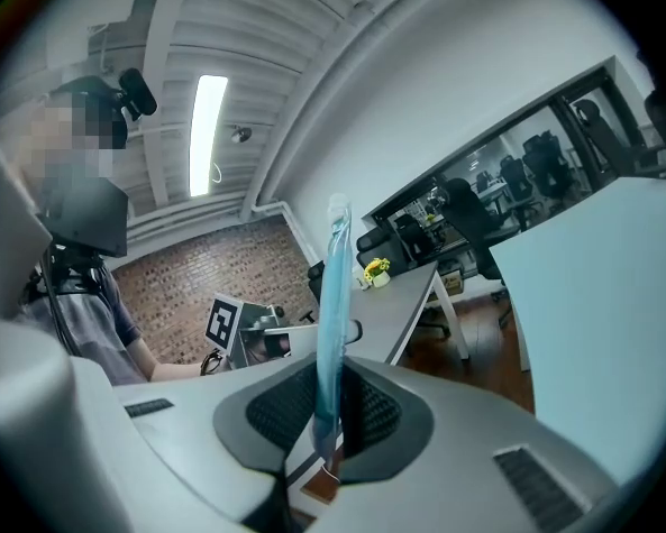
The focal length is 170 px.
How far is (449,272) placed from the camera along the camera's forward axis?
5.977 feet

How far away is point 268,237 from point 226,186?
3.340ft

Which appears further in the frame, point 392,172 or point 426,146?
point 392,172

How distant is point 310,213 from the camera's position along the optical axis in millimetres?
2468

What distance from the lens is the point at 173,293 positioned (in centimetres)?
154.8

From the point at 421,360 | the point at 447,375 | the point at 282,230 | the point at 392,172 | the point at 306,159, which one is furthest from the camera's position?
the point at 282,230

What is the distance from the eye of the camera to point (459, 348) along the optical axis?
897 millimetres

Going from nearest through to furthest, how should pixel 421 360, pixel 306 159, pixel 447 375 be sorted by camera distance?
pixel 447 375 < pixel 421 360 < pixel 306 159

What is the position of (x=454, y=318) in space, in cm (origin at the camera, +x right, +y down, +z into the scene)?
(74.4, 31.6, 89.2)

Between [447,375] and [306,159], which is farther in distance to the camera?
[306,159]

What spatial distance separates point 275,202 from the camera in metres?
2.39

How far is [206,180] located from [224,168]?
84.7cm

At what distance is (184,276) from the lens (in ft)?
5.55

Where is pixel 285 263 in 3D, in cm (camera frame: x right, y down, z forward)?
(-76.0, -5.4, 266.9)

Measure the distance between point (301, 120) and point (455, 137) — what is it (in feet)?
4.77

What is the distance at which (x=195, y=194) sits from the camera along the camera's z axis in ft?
4.28

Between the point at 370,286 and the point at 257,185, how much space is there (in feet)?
5.75

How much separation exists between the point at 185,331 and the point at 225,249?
3.892 ft

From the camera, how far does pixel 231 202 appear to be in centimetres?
204.0

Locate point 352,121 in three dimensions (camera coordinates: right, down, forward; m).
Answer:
(0.222, -1.628, 1.558)

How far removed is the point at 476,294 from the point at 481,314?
1.026 ft

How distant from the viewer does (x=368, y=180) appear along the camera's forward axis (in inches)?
68.46

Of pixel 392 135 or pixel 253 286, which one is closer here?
pixel 392 135
